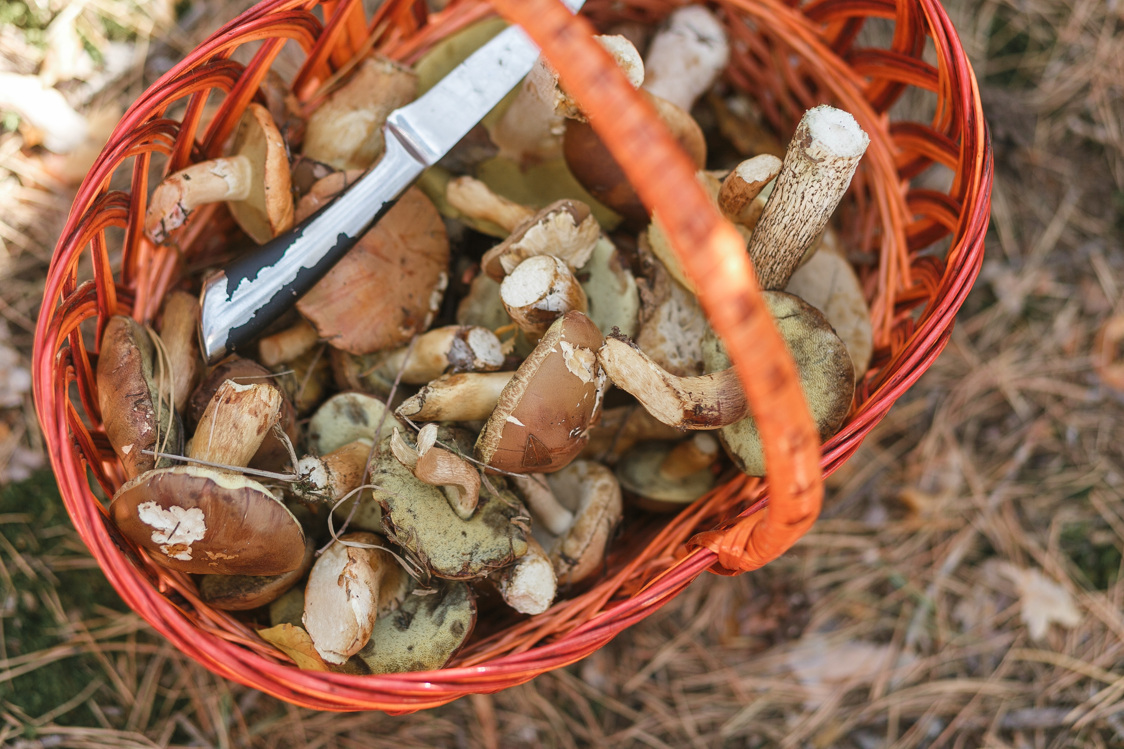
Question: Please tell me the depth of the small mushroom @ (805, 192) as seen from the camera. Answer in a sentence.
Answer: That's 32.4 cm.

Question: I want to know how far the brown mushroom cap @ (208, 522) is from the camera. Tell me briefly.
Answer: About 30.3 cm from the camera.

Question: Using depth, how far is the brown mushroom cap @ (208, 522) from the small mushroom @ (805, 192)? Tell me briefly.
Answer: Straight line: 25.7 cm.

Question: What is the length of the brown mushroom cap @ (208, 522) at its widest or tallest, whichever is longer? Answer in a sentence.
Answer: My estimate is 7.1 cm.

